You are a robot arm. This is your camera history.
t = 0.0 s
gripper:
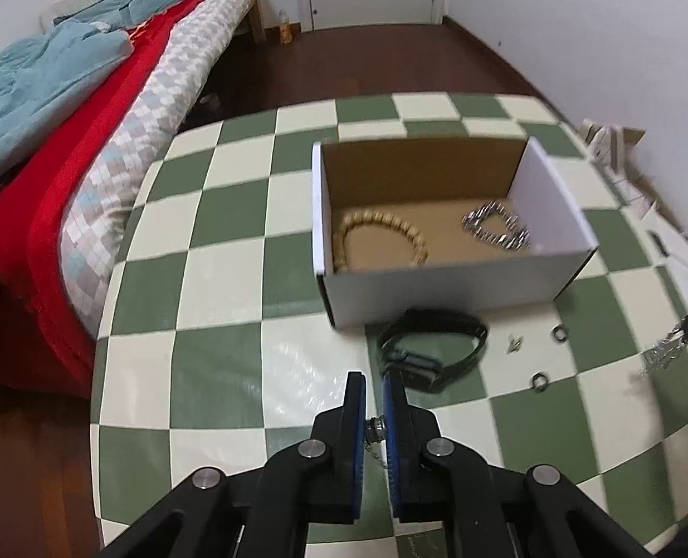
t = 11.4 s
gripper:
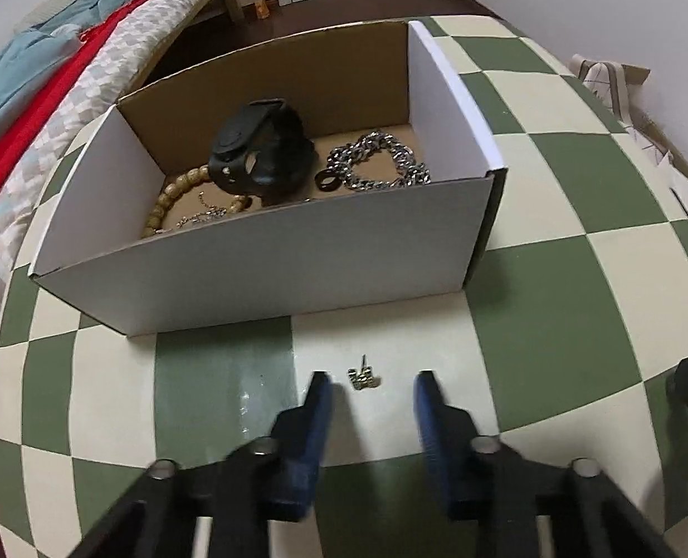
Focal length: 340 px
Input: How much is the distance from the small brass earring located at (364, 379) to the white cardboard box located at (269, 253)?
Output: approx. 5.9cm
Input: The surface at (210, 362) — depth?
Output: approx. 14.5cm
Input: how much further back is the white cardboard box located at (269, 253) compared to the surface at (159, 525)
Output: approx. 5.7cm
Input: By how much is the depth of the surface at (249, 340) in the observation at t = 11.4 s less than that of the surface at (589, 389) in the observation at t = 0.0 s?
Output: 4.9cm
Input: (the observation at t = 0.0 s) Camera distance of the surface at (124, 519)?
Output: approx. 16.8cm
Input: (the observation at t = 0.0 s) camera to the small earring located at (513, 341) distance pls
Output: approx. 22.0cm
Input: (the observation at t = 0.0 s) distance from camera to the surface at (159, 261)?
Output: approx. 29.0cm
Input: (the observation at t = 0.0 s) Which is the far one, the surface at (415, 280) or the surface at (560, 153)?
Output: the surface at (560, 153)
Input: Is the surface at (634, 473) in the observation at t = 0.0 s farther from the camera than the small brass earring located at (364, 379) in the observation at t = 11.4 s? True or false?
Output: true
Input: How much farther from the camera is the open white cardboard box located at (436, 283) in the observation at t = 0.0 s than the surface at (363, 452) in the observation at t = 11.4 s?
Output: 8.0cm
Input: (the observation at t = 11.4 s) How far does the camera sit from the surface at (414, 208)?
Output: approx. 9.0cm
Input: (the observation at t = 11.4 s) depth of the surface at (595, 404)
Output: approx. 10.7cm
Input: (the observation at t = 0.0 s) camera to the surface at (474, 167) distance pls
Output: approx. 26.6cm
